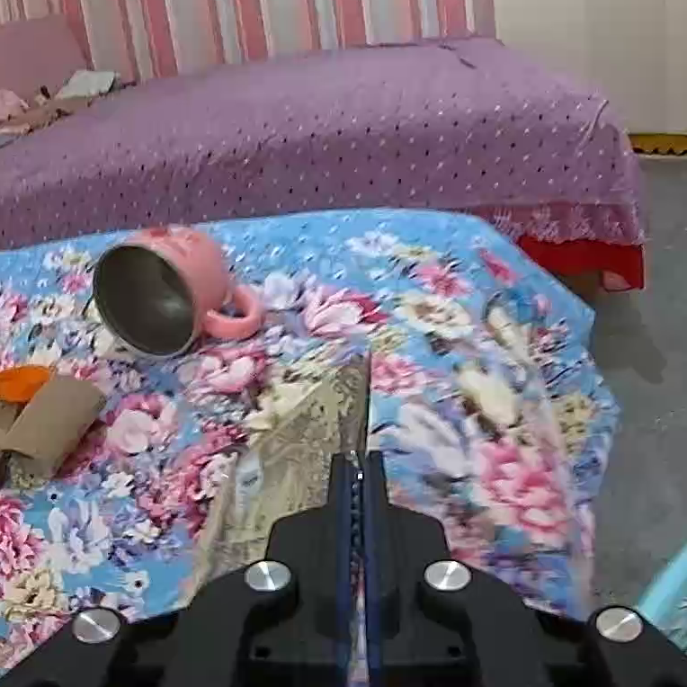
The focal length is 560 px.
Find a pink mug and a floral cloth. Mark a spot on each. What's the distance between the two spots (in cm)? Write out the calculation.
Pink mug: at (163, 287), depth: about 35.6 cm
Floral cloth: at (493, 413), depth: about 25.9 cm
Gap across the image: about 20.6 cm
Depth gap = 35.6 - 25.9 = 9.7 cm
Total distance = sqrt(gap across the image^2 + depth gap^2) = sqrt(20.6^2 + 9.7^2) = 22.8 cm
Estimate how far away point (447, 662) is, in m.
0.065
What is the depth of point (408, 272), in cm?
36.5
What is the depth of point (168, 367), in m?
0.326
